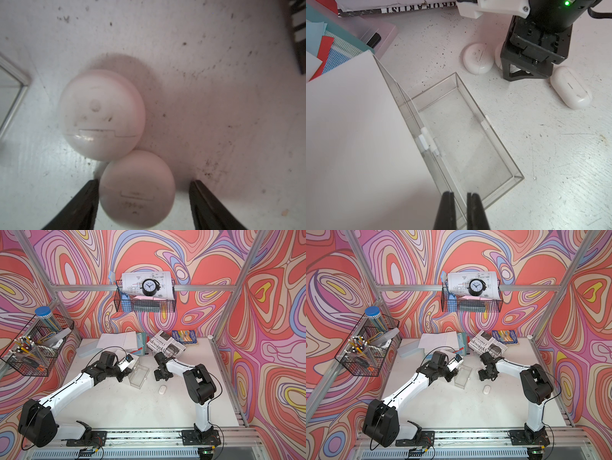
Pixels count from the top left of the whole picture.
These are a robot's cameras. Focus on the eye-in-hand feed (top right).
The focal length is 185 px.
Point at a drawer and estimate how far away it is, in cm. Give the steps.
Position in the image: (463, 137)
Edge pixels: (429, 88), (497, 200)
Apparent size = sqrt((497 - 429)^2 + (200 - 88)^2) = 131 px
Actual size: about 17.8 cm
Distance from the camera = focal length * actual size / apparent size = 185 * 17.8 / 131 = 25.1 cm
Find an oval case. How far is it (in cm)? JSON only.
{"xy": [570, 87], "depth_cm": 27.0}
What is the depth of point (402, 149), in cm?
11.9
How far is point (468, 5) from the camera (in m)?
0.227
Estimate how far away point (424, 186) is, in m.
0.112
